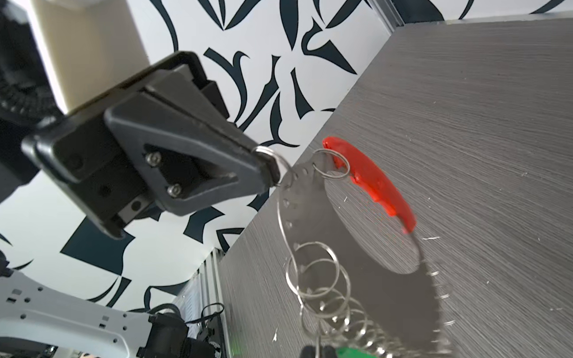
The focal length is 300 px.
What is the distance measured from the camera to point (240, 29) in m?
0.664

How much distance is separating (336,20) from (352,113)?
221 mm

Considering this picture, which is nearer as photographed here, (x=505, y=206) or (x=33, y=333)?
(x=505, y=206)

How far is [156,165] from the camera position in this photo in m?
0.160

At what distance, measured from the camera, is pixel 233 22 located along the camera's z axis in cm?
65.5

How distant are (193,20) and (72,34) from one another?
55.1 cm

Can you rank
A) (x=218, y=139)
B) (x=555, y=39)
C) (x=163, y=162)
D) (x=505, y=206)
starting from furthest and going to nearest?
(x=555, y=39)
(x=505, y=206)
(x=163, y=162)
(x=218, y=139)

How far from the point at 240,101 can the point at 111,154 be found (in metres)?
0.577

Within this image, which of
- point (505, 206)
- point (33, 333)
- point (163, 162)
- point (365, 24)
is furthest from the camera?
point (365, 24)

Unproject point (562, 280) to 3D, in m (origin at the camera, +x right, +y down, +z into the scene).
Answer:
(0.248, 0.085, 0.233)

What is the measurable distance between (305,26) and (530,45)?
1.489 feet

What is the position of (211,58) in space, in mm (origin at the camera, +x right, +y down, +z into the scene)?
(-153, -240, 671)

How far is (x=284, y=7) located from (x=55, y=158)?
63.3 cm

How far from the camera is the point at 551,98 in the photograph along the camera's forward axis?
0.322 meters

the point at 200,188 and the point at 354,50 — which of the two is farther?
the point at 354,50

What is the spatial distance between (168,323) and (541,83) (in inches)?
25.53

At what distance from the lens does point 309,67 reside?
72.8 cm

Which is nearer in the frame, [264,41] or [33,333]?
[33,333]

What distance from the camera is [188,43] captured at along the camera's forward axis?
2.134ft

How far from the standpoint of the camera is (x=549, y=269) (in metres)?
0.243

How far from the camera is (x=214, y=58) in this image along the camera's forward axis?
26.44 inches

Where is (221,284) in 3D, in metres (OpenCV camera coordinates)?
(-0.147, 0.232, 0.713)

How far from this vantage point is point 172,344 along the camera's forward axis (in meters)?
0.508
